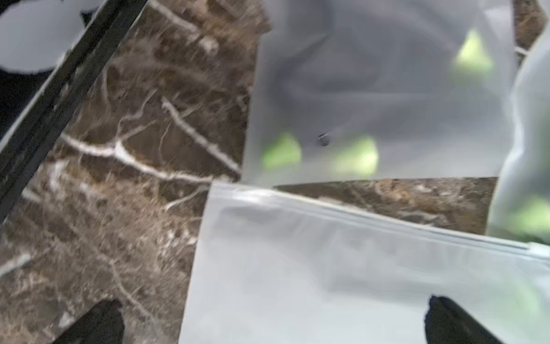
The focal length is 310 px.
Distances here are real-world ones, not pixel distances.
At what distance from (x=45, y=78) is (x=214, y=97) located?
128 mm

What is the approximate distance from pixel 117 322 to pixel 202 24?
214mm

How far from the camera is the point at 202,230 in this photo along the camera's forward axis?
0.730 ft

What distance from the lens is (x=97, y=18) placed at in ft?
0.808

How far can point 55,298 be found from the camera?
0.668 feet

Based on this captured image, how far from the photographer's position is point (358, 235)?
233 mm

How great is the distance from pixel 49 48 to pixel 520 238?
0.378 m

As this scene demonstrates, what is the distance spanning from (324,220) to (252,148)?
2.76 inches

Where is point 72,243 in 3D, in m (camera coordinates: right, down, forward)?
(-0.134, 0.043, 0.209)

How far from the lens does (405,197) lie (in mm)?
260

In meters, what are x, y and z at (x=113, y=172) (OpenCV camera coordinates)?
(-0.114, 0.000, 0.219)

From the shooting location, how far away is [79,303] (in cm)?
20.5

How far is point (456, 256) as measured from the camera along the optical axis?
23.7 cm

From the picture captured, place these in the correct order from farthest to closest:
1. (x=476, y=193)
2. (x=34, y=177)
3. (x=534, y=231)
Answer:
1. (x=476, y=193)
2. (x=534, y=231)
3. (x=34, y=177)

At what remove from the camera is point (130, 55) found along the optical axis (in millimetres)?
233

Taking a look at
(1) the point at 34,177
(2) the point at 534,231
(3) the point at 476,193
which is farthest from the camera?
(3) the point at 476,193

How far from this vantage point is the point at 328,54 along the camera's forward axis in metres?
0.203

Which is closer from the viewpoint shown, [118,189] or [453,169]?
[118,189]

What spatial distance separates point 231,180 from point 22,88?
16.6 cm

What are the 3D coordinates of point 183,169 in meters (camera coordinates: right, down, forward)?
(-0.068, -0.003, 0.228)

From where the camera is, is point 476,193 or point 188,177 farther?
point 476,193

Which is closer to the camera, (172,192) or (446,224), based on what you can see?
(172,192)

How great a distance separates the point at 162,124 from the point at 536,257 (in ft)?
0.936
